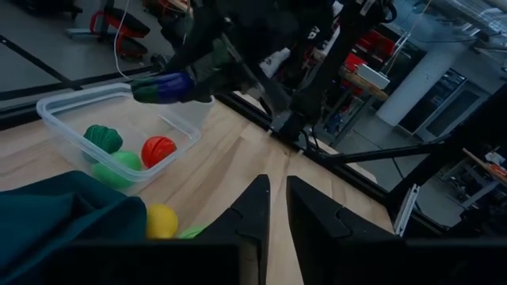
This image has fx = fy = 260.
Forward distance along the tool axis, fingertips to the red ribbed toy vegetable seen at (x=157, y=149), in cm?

About 26.1 cm

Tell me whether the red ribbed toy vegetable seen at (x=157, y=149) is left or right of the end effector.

Left

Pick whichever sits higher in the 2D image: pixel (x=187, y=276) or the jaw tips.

The jaw tips

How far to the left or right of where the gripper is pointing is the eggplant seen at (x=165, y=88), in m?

0.106 m left

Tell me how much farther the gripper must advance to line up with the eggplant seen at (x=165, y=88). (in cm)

About 17.6 cm

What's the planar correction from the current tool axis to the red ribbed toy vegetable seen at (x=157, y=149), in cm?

15.8 cm left and 8.2 cm down

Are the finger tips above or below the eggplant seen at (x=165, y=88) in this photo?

Below

